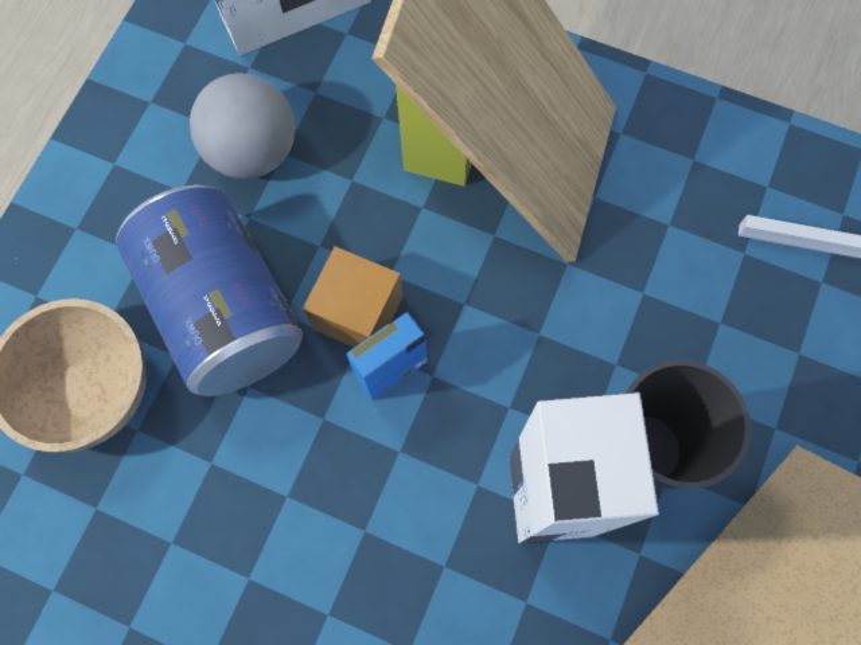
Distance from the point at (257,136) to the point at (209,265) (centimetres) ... 9.5 centimetres
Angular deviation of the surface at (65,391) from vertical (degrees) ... 89°
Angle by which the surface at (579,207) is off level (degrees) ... 57°
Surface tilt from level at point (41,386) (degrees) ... 40°
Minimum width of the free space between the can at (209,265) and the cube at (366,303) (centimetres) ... 0.7 centimetres
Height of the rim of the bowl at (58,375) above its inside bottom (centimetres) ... 3.8 centimetres
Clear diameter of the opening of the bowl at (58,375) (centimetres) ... 8.3 centimetres
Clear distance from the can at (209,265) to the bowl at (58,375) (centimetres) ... 1.3 centimetres
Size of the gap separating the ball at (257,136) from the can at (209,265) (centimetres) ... 1.8 centimetres
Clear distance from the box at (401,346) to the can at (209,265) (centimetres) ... 3.5 centimetres
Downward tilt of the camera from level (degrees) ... 73°
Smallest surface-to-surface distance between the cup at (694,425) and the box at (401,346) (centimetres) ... 11.5 centimetres
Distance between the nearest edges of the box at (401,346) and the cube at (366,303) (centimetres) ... 0.6 centimetres
